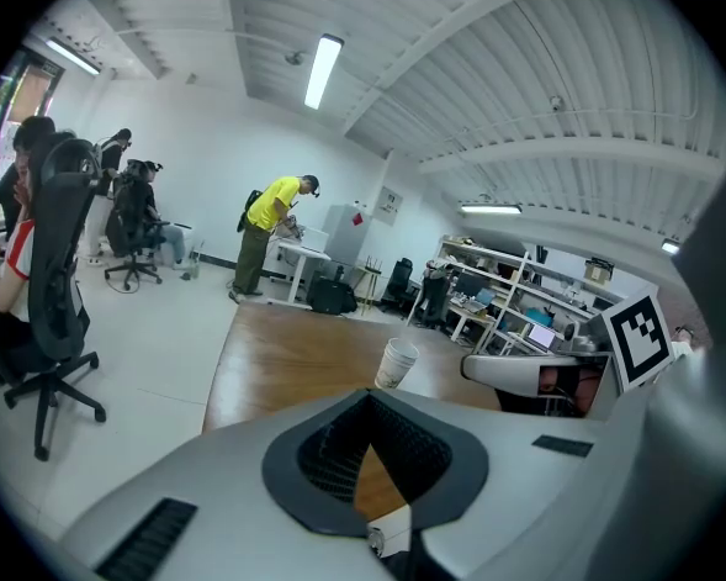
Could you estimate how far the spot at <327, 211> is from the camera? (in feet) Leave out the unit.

9.6

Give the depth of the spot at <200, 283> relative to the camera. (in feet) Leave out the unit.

6.1

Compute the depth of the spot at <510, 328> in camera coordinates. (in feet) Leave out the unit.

8.9

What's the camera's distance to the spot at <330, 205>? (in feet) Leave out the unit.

9.5

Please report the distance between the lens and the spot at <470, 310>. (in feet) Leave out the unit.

7.9

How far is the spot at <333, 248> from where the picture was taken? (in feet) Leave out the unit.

8.5

